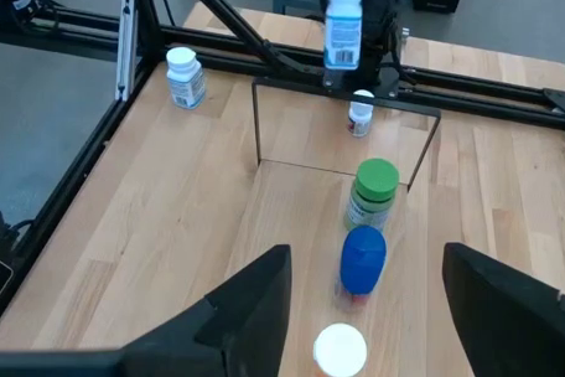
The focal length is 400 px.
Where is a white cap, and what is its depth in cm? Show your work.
Position in the image: (340, 344)
Opposite edges: (321, 332), (359, 370)
Size in the image = √((359 - 321)² + (370 - 332)²) = 54 px
True size ≈ 4.4 cm
Depth = focal length · true size / size in the image = 400 · 4.4 / 54 = 32.6 cm
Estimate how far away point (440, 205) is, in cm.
57.7
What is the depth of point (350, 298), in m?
0.443
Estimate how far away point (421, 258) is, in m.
0.527
